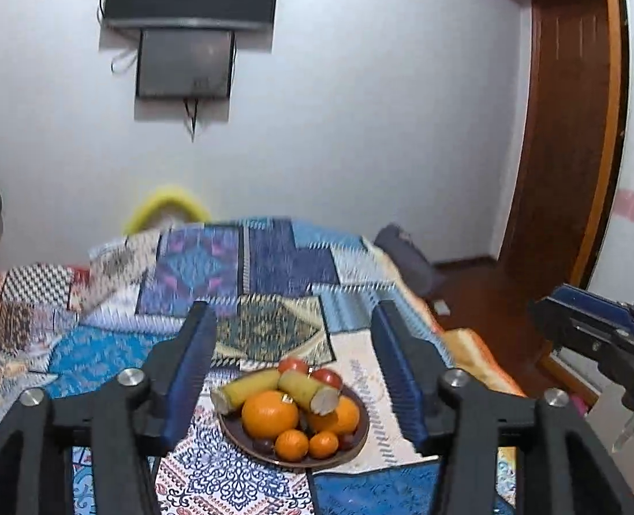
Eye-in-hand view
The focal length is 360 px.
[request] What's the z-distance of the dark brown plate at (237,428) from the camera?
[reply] 39.0 centimeters.
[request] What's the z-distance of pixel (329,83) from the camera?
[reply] 150.3 centimeters.
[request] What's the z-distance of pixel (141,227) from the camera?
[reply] 146.4 centimeters.
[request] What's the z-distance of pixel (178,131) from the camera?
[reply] 136.4 centimeters.
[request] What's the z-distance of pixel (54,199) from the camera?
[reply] 125.5 centimeters.
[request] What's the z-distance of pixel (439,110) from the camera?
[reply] 176.6 centimeters.
